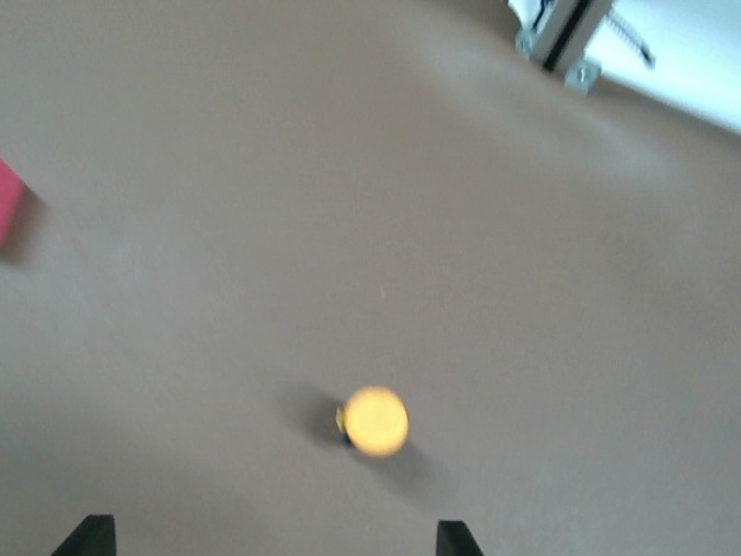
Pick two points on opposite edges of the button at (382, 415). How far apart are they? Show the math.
Real size ≈ 4.2 cm
Endpoints: (352, 446), (399, 398)
Size in the image = sqrt((399 - 352)^2 + (446 - 398)^2) = 67 px
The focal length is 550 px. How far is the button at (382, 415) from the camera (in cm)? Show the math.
Distance from the camera = focal length * real size / size in the image = 550 * 4.2 / 67 = 34.5 cm
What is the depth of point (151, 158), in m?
0.47
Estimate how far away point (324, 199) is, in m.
0.46
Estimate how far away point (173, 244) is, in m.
0.45
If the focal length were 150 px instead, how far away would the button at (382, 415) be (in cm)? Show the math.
Distance from the camera = focal length * real size / size in the image = 150 * 4.2 / 67 = 9.4 cm
